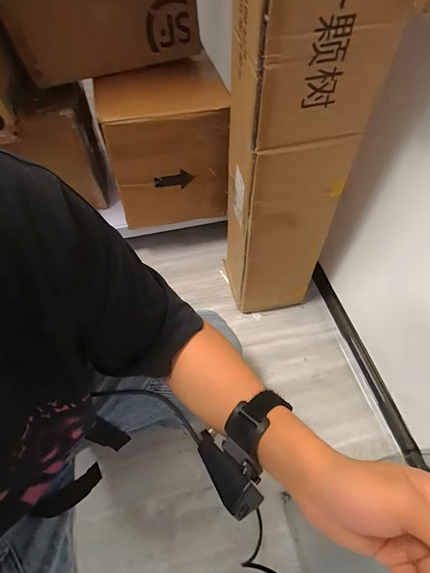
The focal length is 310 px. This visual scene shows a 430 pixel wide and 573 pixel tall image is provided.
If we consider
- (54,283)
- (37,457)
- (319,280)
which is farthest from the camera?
(319,280)

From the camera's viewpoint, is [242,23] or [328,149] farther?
[328,149]

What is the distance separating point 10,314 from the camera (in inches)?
8.46

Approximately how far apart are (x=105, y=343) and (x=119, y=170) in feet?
1.942

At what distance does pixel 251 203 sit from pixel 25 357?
1.609 feet

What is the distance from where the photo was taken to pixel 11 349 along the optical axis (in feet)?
0.741

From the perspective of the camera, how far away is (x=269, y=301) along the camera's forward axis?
93.0cm

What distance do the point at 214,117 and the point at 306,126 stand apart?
11.83 inches

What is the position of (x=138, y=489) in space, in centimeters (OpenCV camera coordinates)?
(-18.0, 47.7, 74.0)

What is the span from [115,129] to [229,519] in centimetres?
89.5

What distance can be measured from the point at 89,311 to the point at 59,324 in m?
0.026

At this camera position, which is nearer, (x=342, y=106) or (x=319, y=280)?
(x=342, y=106)

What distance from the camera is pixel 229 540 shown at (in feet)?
2.194

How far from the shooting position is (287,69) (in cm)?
41.7

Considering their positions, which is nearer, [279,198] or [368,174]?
[279,198]

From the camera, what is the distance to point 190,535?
0.685m

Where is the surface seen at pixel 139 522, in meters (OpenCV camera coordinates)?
(-0.169, 0.530, 0.704)

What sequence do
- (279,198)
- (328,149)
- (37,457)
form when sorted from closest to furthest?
(37,457) → (328,149) → (279,198)

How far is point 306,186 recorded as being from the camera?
591 millimetres

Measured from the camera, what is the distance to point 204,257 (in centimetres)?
106.4

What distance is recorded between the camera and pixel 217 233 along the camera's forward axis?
1.057 meters

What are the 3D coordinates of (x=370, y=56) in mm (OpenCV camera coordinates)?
(213, -314, 430)

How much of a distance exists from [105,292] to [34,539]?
14.29 inches
